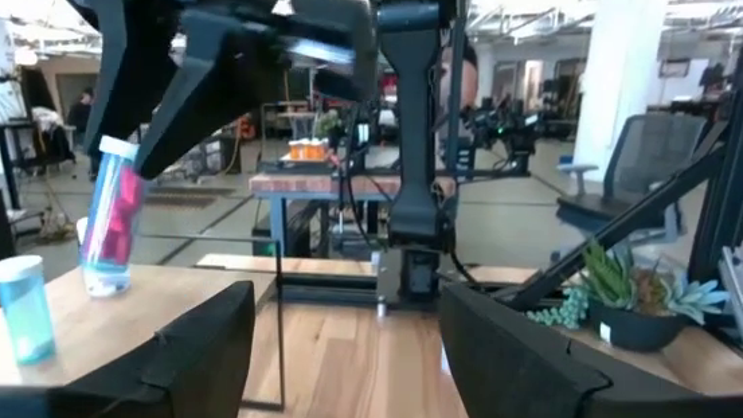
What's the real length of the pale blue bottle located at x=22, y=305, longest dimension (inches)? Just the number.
2.7
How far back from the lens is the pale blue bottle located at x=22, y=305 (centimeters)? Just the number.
26.2
